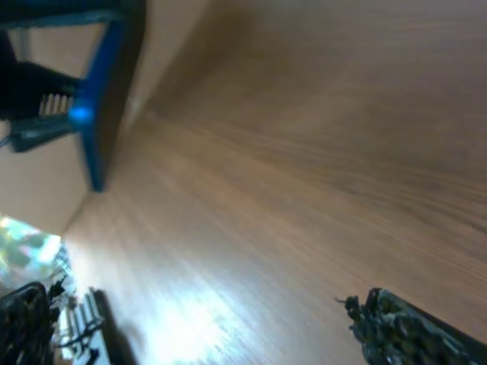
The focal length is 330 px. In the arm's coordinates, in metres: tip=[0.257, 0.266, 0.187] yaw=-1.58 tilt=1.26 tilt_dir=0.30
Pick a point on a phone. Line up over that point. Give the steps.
Phone: pixel (107, 96)
Where the gripper would land: below the image
Gap right in the image ≈ -0.034 m
Gap up in the image ≈ 0.097 m
Image right, in the arm's axes = (cos(yaw), sin(yaw)) = (cos(-1.58), sin(-1.58)) = (-0.009, -1.000)
Image up, in the arm's axes = (-sin(yaw), cos(yaw)) = (1.000, -0.009)
Move = gap right * image right + gap up * image up = -0.034 * (-0.009, -1.000) + 0.097 * (1.000, -0.009) = (0.097, 0.033) m
Target = tip + move = (0.257, 0.266) + (0.097, 0.033) = (0.354, 0.299) m
Distance to move = sqrt(0.097^2 + 0.033^2) = 0.102 m
Lined up before the move (within 0.02 m)? 0.102 >= 0.02, so no
